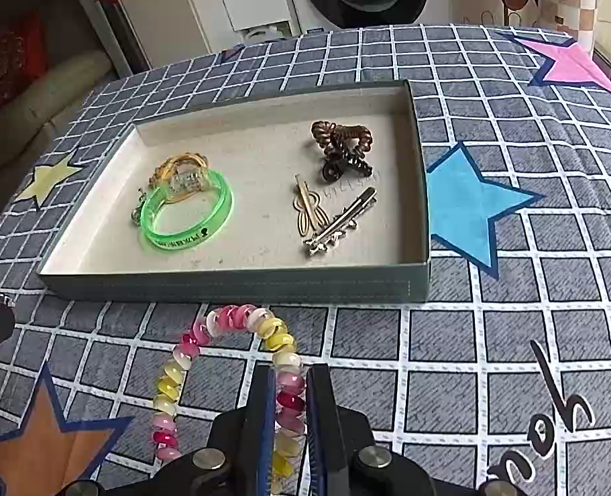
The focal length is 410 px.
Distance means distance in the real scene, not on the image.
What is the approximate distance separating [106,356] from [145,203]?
0.13 metres

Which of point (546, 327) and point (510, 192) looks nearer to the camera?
point (546, 327)

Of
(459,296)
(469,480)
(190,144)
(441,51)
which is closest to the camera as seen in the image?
(469,480)

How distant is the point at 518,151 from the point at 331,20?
4.253ft

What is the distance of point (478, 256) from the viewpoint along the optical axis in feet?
0.81

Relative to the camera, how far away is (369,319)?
0.23 metres

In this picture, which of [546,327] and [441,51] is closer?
[546,327]

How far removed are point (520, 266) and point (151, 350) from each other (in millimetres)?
242

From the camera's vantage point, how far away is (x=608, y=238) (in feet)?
0.75

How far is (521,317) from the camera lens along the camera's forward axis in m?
0.21

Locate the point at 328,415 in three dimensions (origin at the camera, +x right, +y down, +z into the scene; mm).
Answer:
(6, 37, 87)

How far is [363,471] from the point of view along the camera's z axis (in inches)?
2.69

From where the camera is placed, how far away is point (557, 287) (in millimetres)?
217

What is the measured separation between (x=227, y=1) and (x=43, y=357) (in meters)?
1.54

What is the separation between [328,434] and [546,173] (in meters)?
0.29

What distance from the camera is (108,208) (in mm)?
367

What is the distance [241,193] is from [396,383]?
0.20 meters

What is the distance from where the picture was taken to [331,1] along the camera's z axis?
50.62 inches

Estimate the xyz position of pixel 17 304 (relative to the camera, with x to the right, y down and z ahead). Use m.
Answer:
(-0.268, 0.049, 0.314)

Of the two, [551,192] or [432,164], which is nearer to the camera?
[551,192]

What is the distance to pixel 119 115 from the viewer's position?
0.53 m

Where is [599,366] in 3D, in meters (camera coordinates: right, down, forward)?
(0.164, 0.062, 0.179)

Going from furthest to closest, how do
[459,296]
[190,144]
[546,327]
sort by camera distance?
[190,144], [459,296], [546,327]
